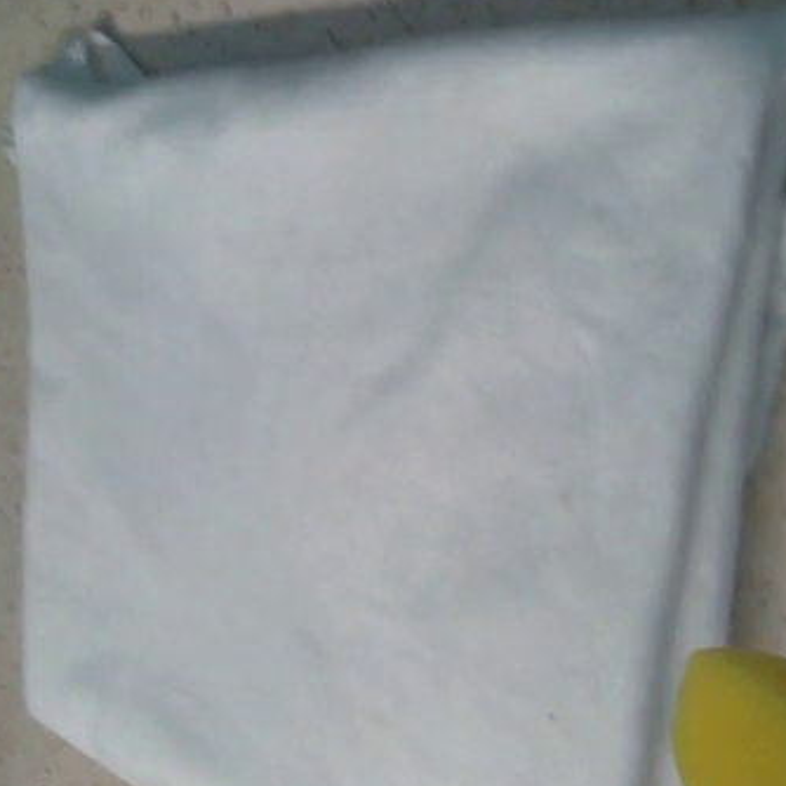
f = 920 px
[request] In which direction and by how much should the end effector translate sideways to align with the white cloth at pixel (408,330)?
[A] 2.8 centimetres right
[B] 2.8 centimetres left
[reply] A
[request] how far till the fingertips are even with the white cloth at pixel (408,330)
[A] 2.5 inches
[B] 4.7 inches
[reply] B
